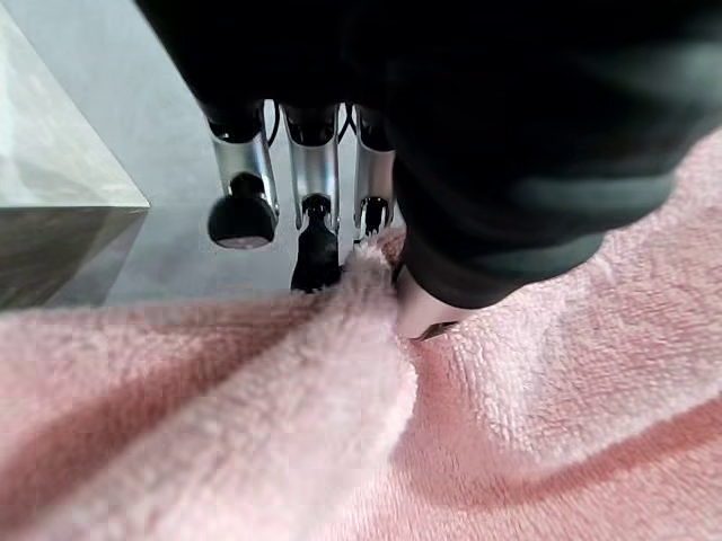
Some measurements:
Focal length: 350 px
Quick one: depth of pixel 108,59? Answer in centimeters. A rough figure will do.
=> About 17 centimeters.
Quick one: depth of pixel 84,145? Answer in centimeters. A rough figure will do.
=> About 16 centimeters.
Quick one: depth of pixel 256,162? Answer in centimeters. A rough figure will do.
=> About 12 centimeters.
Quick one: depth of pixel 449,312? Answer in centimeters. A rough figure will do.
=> About 10 centimeters.
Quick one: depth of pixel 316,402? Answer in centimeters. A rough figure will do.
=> About 12 centimeters.
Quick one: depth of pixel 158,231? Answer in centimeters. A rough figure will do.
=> About 19 centimeters.
